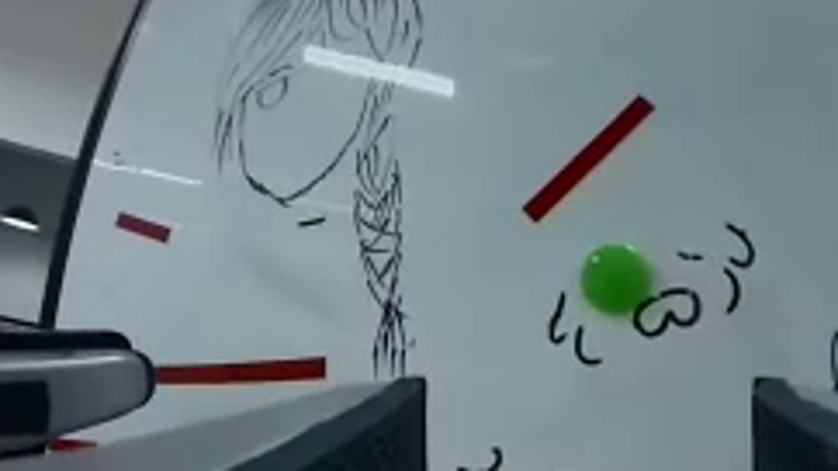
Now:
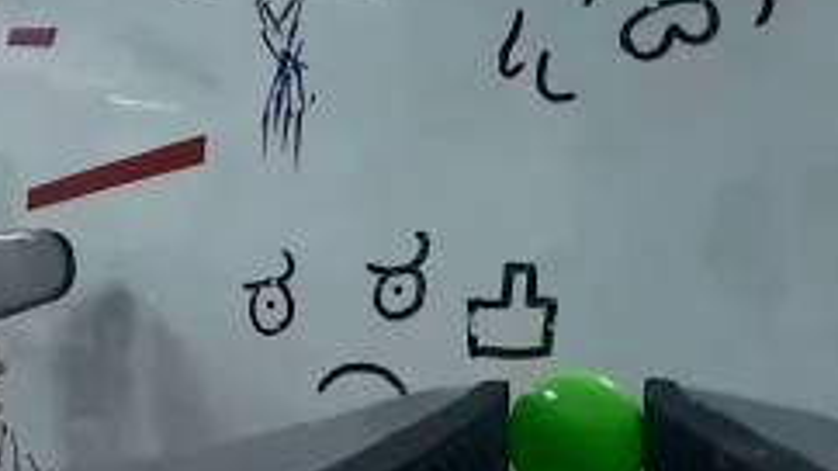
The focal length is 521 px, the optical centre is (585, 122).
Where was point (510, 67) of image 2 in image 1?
[557, 336]
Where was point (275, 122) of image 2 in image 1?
[383, 357]
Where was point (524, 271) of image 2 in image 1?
out of view
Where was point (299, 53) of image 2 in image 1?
[399, 304]
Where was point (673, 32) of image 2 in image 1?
[669, 317]
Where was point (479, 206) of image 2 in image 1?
[537, 432]
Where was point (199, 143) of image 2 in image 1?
[318, 363]
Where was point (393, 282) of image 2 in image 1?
out of view
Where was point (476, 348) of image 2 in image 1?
out of view
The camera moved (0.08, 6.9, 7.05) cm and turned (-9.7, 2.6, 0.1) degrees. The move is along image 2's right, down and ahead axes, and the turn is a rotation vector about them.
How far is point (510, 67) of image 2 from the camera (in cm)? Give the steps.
Match in image 1: (557, 336)
Lens distortion: too large to triangulate
Depth ≈ 15.2 cm
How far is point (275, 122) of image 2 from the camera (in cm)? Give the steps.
Match in image 1: (383, 357)
Lens distortion: too large to triangulate
Depth ≈ 16.0 cm
